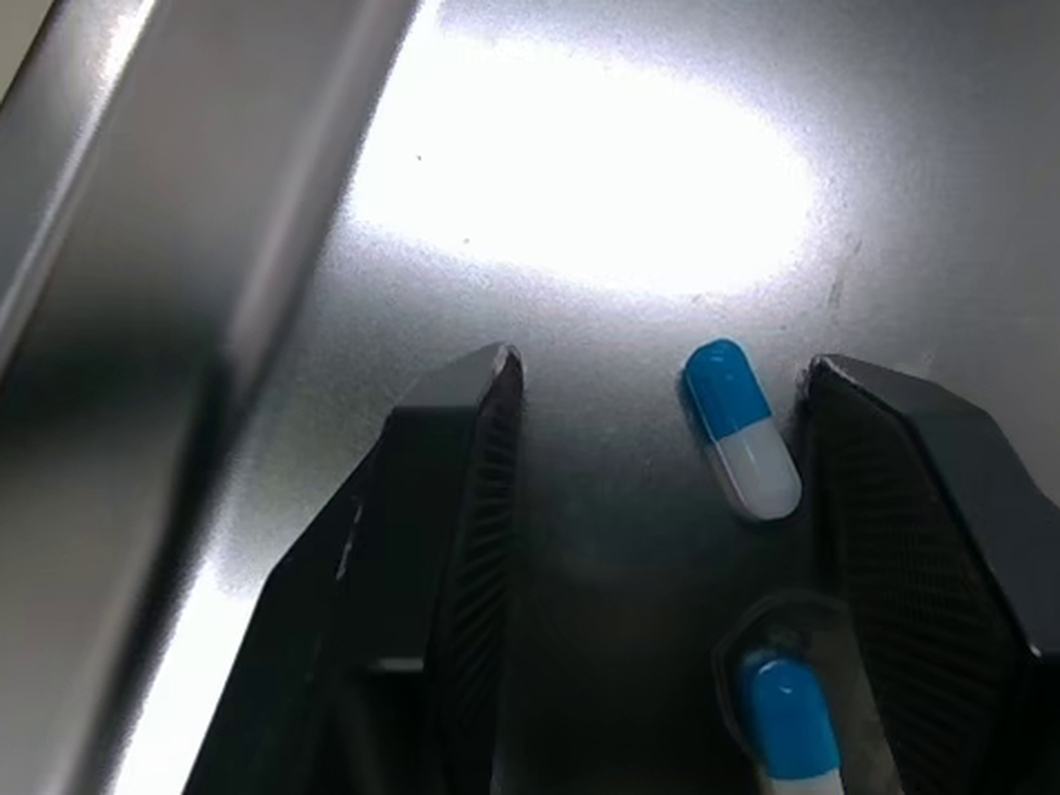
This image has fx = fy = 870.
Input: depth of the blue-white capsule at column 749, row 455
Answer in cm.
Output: 10 centimetres
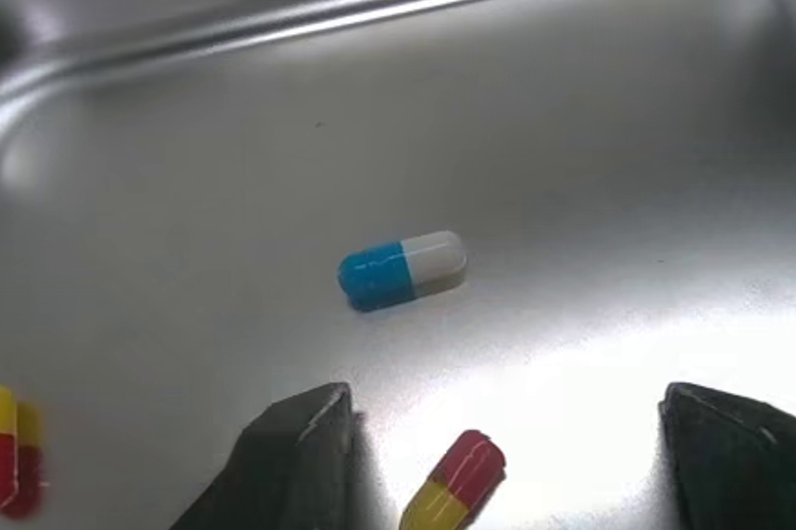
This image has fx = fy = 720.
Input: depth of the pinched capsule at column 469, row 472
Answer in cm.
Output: 10 centimetres
